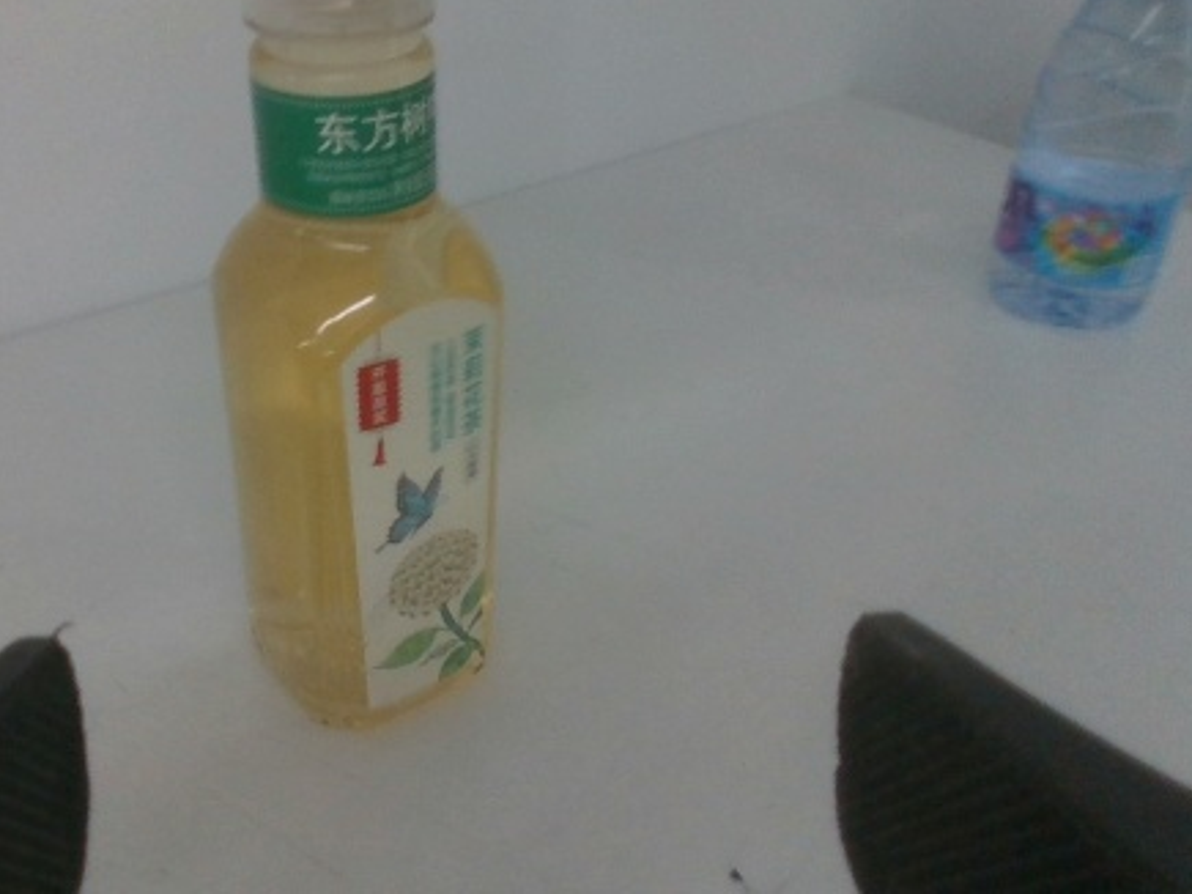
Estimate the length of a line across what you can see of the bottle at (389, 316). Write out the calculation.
Real size: about 6.6 cm
Opposite edges: (217, 316), (502, 316)
Apparent size = 502 - 217 = 285 px
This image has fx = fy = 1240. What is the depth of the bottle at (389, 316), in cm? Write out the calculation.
Depth = focal length * real size / apparent size = 1240 * 6.6 / 285 = 28.7 cm
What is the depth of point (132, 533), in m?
0.411
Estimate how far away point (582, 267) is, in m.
0.558
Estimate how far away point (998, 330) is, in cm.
50.8
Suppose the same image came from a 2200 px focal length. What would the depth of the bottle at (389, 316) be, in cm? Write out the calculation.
Depth = focal length * real size / apparent size = 2200 * 6.6 / 285 = 50.9 cm
